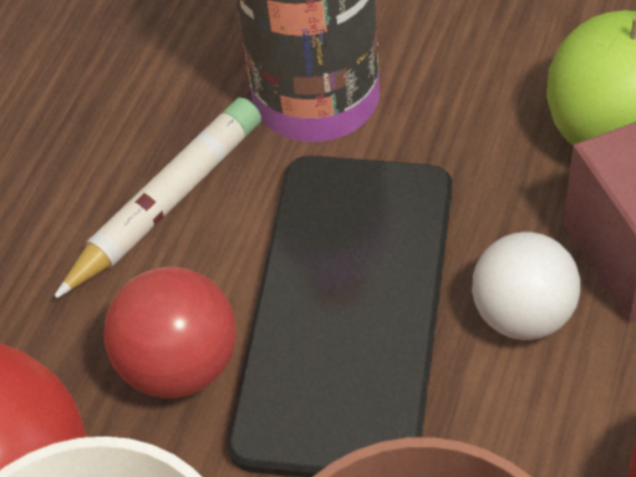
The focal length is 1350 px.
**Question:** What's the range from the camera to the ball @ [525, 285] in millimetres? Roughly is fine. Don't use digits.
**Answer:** Four hundred seventy-nine millimetres.

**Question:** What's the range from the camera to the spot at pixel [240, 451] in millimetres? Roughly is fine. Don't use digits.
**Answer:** Four hundred eighty millimetres.

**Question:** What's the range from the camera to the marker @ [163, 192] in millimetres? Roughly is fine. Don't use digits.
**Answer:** Five hundred forty-six millimetres.

